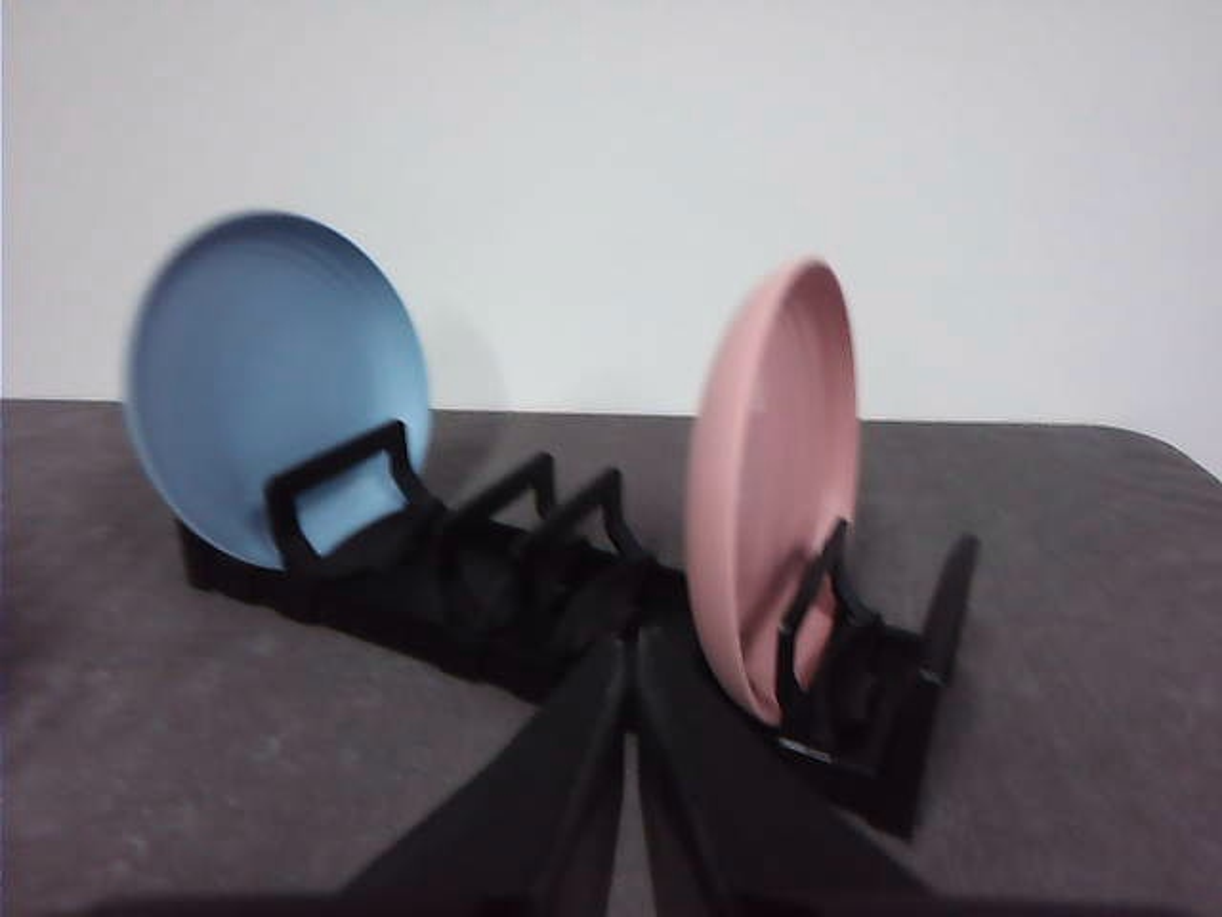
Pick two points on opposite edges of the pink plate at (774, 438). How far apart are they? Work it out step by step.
True size: about 17.4 cm
Edges: (754, 714), (788, 266)
Apparent size = sqrt((788 - 754)^2 + (714 - 266)^2) = 449 px
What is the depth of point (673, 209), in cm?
69.4
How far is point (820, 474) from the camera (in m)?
0.456
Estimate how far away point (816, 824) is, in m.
0.076
